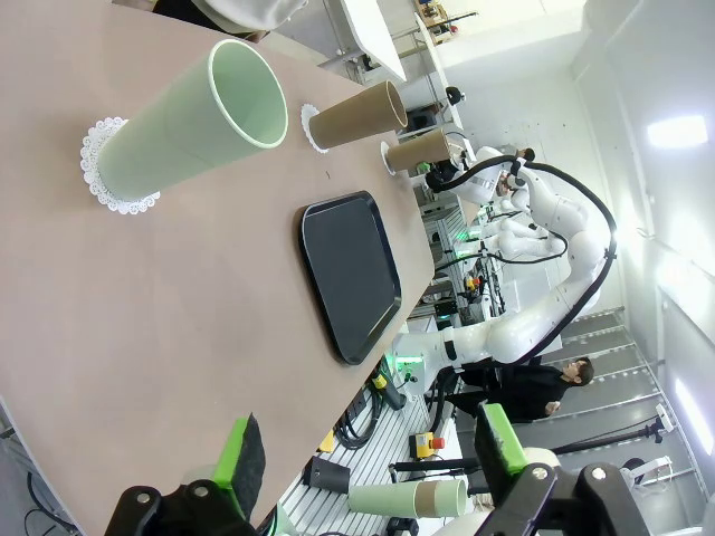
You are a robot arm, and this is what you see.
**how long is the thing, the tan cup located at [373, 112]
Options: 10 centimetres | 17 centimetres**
17 centimetres

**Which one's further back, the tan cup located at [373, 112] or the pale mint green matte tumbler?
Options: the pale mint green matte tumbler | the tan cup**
the tan cup

